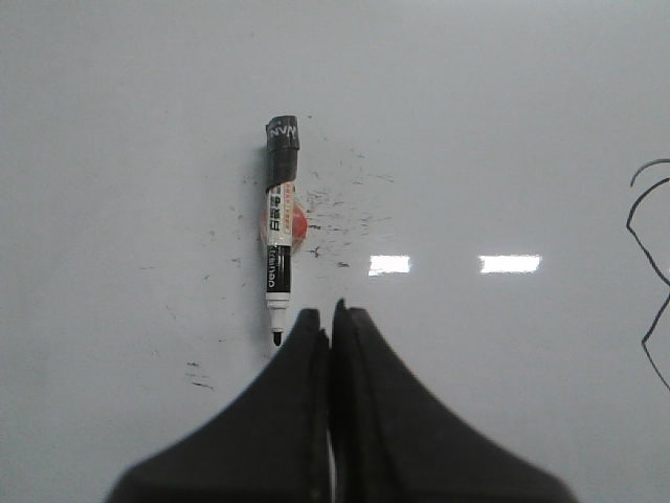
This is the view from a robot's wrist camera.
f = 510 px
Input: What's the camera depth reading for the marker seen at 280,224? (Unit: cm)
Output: 30.7
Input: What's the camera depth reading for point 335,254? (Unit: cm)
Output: 33.2
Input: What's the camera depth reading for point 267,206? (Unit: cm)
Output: 31.1
